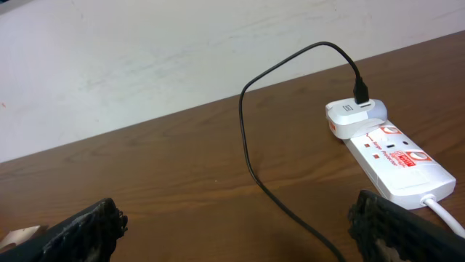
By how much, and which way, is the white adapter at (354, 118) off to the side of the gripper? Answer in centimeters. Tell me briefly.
Probably 15.7 centimetres to the right.
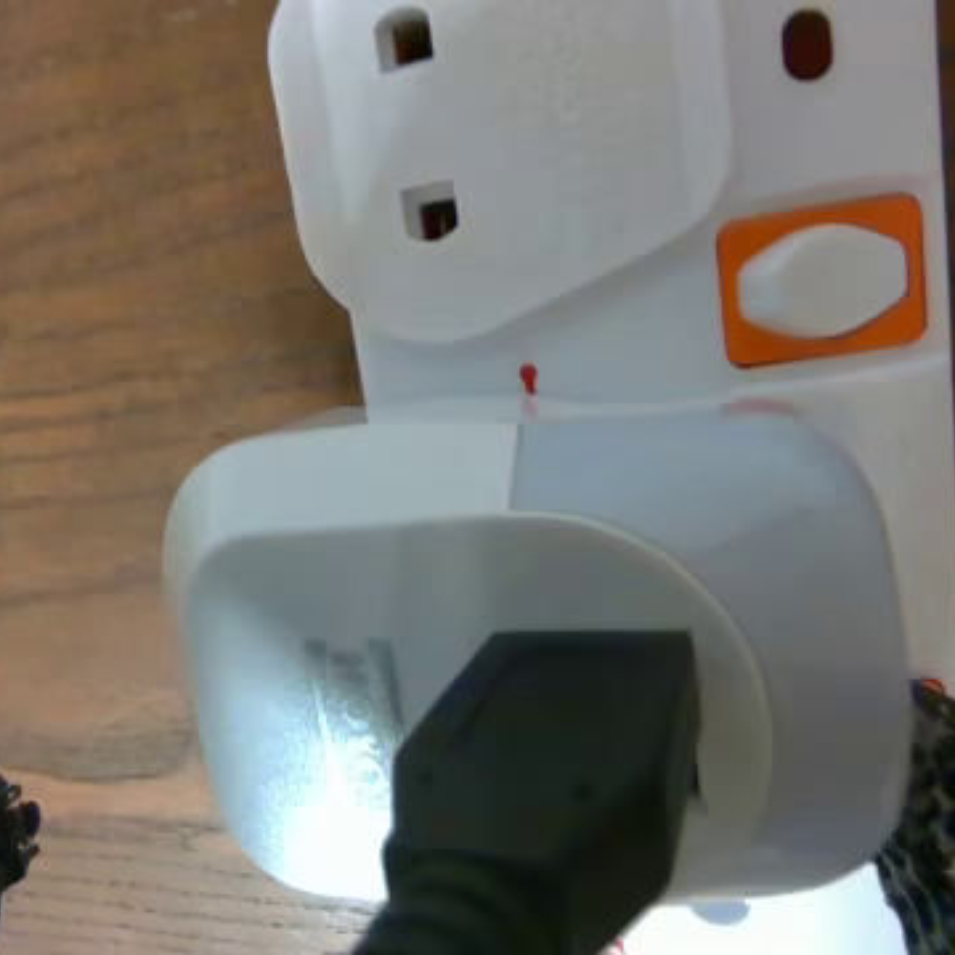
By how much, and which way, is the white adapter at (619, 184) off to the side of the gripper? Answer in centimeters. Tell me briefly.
Probably 2.3 centimetres to the right.
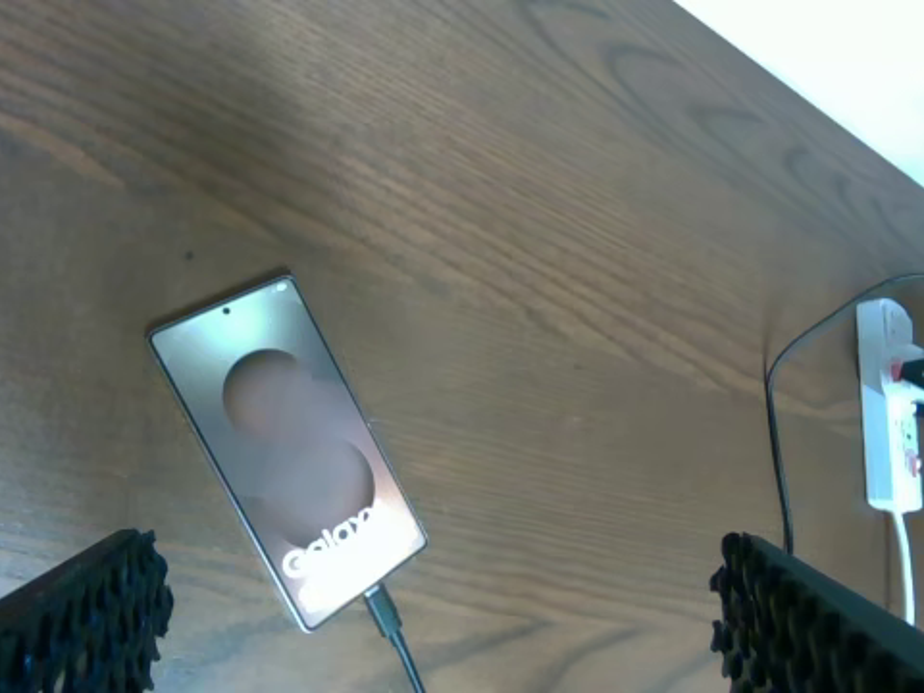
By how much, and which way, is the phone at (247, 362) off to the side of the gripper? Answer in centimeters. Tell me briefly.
Probably 10.1 centimetres to the left.
